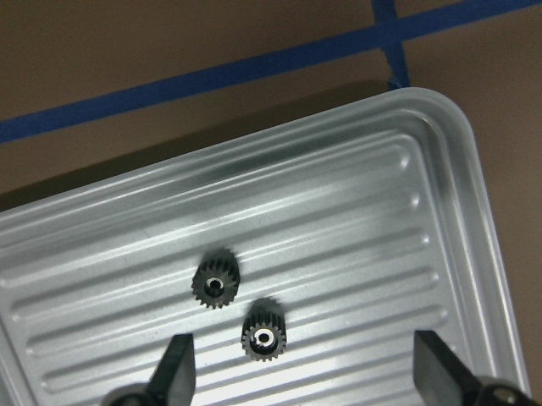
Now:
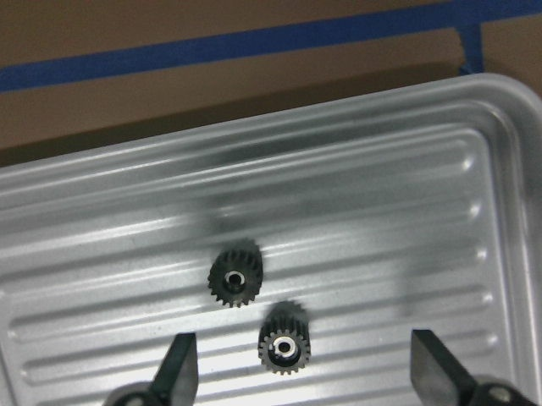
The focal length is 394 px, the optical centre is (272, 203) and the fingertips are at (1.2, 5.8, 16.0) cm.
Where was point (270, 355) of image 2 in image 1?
[252, 346]
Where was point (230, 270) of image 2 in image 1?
[210, 277]
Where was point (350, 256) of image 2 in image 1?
[313, 254]
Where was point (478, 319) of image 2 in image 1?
[429, 296]
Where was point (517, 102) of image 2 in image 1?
[437, 109]
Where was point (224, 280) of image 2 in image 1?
[206, 286]
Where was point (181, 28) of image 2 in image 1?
[145, 72]
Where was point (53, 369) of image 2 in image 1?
[68, 377]
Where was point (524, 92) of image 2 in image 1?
[442, 100]
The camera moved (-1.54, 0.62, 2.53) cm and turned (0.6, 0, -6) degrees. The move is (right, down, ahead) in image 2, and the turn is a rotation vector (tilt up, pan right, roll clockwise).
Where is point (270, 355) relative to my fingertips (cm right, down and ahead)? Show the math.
Match in image 1: (252, 346)
Lens distortion: small
Corrected for the turn = (252, 346) rotated by (-0.6, 0, 6) degrees = (237, 348)
Disparity in x = 237 - 270 = -33 px
Pixels from centre = 237 - 272 = -35 px
Depth = (focal length * move right - pixels from centre * move ahead) / disparity = (394 * (-1.54) - (-35) * 2.53) / (-33) = (-606.76 - (-88.55)) / (-33) = -518.21 / (-33) = 15.7 cm
Right of the camera = (x - centre x) * depth / focal length = (270 - 272) * 15.7 / 394 = -0.1 cm
Down from the camera = (y - centre y) * depth / focal length = (355 - 203) * 15.7 / 394 = 6.1 cm
Offset = (right, down, depth) - fingertips = (-0.1, 6.1, 15.7) - (1.2, 5.8, 16.0) = (-1.3, 0.3, -0.3) cm
Between the fingers? yes
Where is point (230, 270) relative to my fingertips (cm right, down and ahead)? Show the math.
Match in image 1: (210, 277)
Lens distortion: small
Corrected for the turn = (210, 277) rotated by (-0.6, 0, 6) degrees = (202, 274)
Disparity in x = 202 - 230 = -28 px
Pixels from centre = 202 - 272 = -70 px
Depth = (focal length * move right - pixels from centre * move ahead) / disparity = (394 * (-1.54) - (-70) * 2.53) / (-28) = (-606.76 - (-177.1)) / (-28) = -429.66 / (-28) = 15.3 cm
Right of the camera = (x - centre x) * depth / focal length = (230 - 272) * 15.3 / 394 = -1.6 cm
Down from the camera = (y - centre y) * depth / focal length = (270 - 203) * 15.3 / 394 = 2.6 cm
Offset = (right, down, depth) - fingertips = (-1.6, 2.6, 15.3) - (1.2, 5.8, 16.0) = (-2.8, -3.2, -0.7) cm
Between the fingers? no
